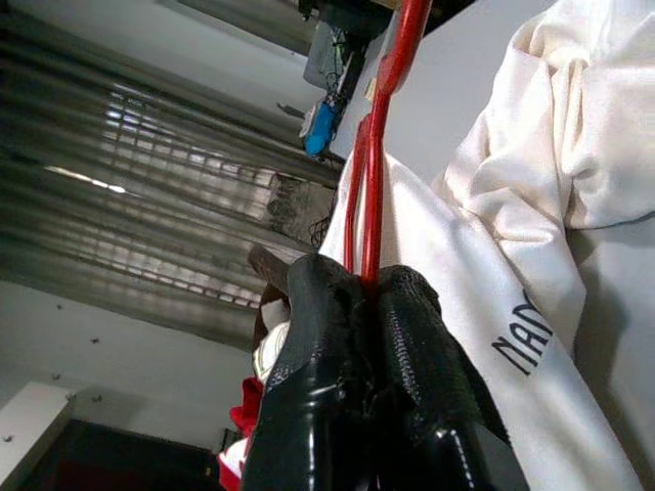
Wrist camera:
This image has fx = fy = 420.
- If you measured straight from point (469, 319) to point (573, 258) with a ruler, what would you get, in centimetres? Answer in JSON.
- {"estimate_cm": 6.1}
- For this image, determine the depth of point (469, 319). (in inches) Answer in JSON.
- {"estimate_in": 6.8}
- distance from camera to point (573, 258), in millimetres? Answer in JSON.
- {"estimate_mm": 188}
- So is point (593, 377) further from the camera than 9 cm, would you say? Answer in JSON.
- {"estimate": true}
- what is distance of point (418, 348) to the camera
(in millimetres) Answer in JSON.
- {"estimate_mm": 66}
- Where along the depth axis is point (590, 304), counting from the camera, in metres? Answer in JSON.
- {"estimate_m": 0.173}
